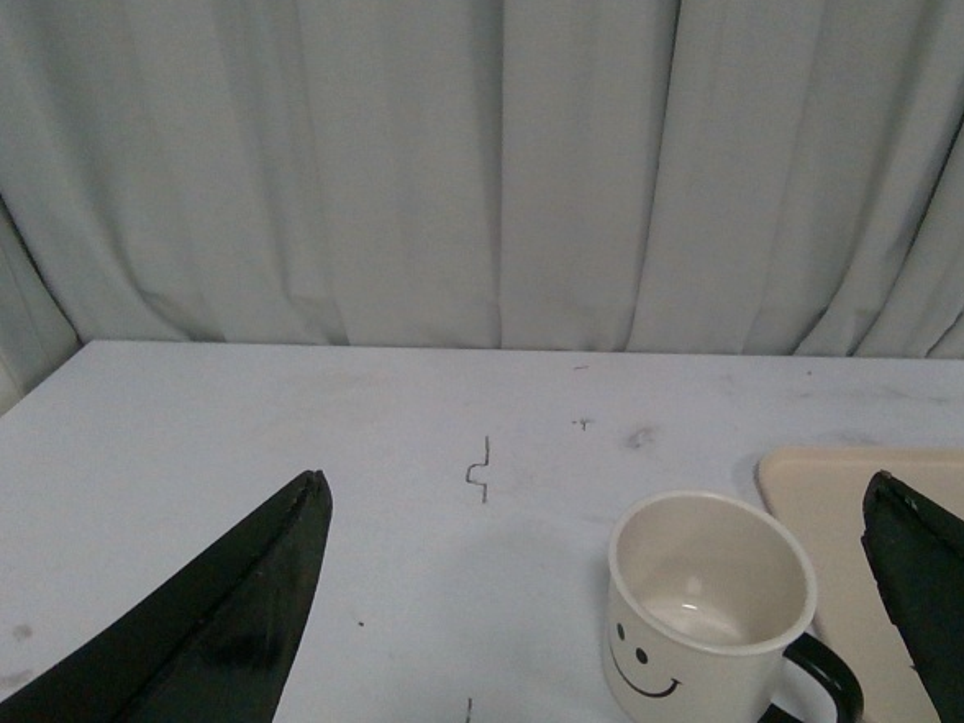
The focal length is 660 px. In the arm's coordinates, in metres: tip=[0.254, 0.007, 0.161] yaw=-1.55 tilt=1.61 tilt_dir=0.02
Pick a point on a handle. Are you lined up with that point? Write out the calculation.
Handle: at (807, 653)
Spot straight below the gripper: below the image
Error right in the image ≈ 0.119 m
Error up in the image ≈ 0.103 m
Image right, in the arm's axes = (cos(yaw), sin(yaw)) = (cos(-1.55), sin(-1.55)) = (0.021, -1.000)
Image up, in the arm's axes = (-sin(yaw), cos(yaw)) = (1.000, 0.021)
Move = error right × image right + error up × image up = 0.119 × (0.021, -1.000) + 0.103 × (1.000, 0.021) = (0.105, -0.117) m
Target = tip + move = (0.254, 0.007) + (0.105, -0.117) = (0.359, -0.110) m
Distance to move = √(0.105² + (-0.117)²) = 0.157 m
Lined up (within 0.02 m)? 0.157 ≥ 0.02, so no
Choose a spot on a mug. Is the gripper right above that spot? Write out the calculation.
Mug: at (712, 584)
Spot straight below the gripper: below the image
Error right in the image ≈ 0.107 m
Error up in the image ≈ 0.184 m
Image right, in the arm's axes = (cos(yaw), sin(yaw)) = (cos(-1.55), sin(-1.55)) = (0.021, -1.000)
Image up, in the arm's axes = (-sin(yaw), cos(yaw)) = (1.000, 0.021)
Move = error right × image right + error up × image up = 0.107 × (0.021, -1.000) + 0.184 × (1.000, 0.021) = (0.186, -0.103) m
Target = tip + move = (0.254, 0.007) + (0.186, -0.103) = (0.440, -0.096) m
Distance to move = √(0.186² + (-0.103)²) = 0.213 m
Lined up (within 0.02 m)? 0.213 ≥ 0.02, so no
